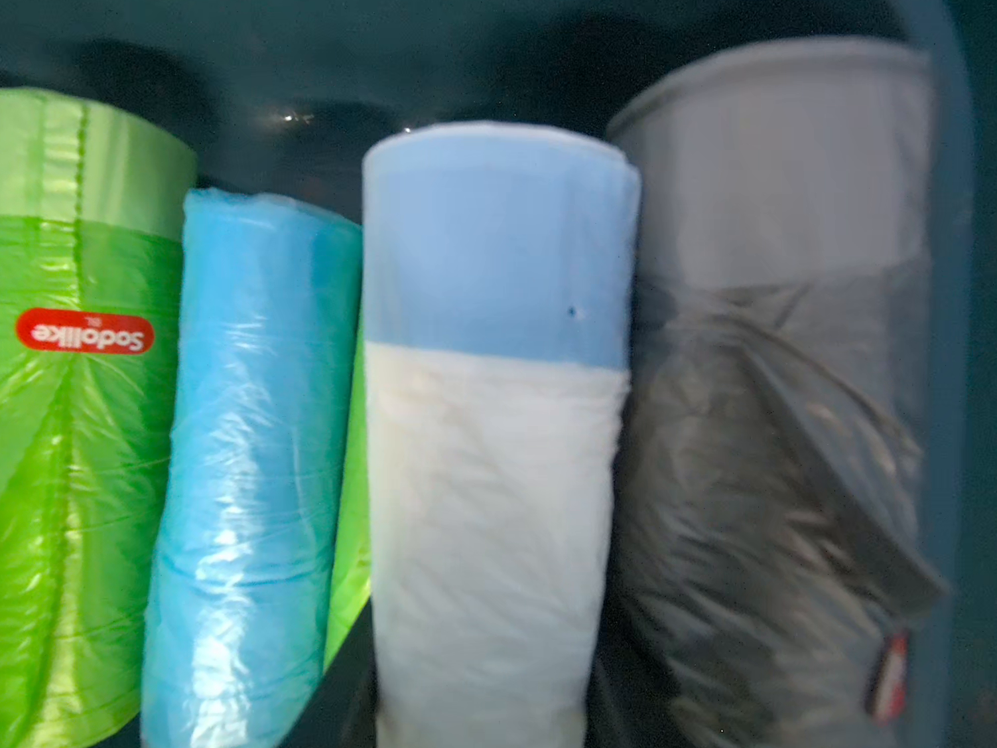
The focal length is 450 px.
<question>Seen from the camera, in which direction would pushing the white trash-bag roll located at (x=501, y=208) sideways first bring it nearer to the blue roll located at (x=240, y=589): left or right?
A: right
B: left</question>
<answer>B</answer>
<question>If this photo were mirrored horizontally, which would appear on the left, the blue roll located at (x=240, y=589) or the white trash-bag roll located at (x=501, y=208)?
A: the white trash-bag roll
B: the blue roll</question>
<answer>A</answer>
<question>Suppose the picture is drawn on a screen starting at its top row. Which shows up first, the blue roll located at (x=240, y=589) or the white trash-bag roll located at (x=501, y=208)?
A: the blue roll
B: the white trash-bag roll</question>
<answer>B</answer>
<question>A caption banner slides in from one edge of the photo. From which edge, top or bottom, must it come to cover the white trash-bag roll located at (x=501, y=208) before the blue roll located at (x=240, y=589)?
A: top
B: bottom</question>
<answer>A</answer>
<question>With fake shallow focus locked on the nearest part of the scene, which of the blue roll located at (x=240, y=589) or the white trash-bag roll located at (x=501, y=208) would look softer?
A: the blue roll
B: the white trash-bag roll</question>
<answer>A</answer>
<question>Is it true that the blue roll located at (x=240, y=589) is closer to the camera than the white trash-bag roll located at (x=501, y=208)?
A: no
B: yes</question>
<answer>A</answer>
